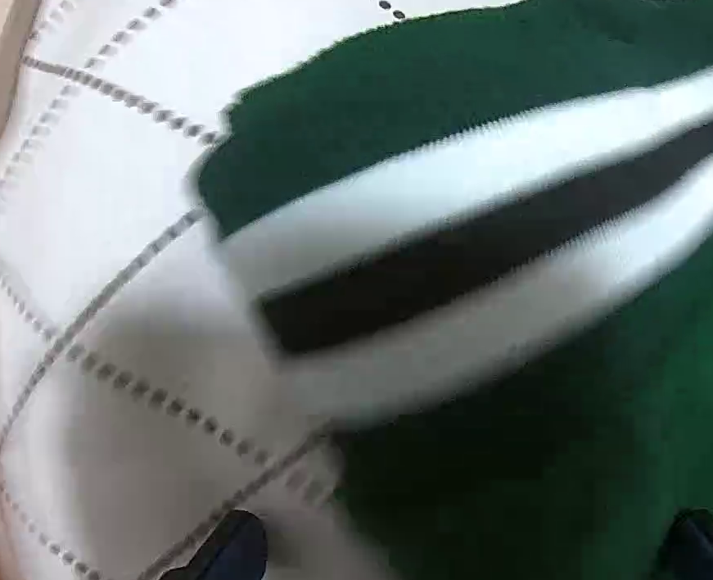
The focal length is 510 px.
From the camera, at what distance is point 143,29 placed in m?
0.136

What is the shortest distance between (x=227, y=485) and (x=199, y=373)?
2.7 cm

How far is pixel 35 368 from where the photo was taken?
0.376 ft

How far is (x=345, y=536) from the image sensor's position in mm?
102

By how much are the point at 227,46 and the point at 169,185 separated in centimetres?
4.6

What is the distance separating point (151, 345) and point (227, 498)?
0.041 m

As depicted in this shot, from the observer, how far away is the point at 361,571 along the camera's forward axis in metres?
0.099

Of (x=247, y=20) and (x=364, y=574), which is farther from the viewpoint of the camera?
(x=247, y=20)

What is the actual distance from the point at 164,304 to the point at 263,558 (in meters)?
0.064

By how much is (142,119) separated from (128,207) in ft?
0.091

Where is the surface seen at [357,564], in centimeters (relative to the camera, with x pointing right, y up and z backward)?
(-0.2, -6.0, -10.0)

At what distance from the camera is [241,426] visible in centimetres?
10.9

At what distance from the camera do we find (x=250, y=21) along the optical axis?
5.41 inches

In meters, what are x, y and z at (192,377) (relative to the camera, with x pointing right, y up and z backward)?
(-0.039, -0.019, -0.113)

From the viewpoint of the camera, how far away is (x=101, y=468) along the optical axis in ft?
0.357

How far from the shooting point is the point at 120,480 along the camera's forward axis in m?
0.108

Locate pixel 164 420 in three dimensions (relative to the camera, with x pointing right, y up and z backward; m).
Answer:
(-0.047, -0.029, -0.111)

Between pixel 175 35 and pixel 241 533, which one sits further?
pixel 175 35

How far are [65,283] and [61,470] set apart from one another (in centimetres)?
4.8

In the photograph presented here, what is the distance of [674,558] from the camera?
7.9 centimetres

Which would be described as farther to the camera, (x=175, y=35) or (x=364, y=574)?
(x=175, y=35)
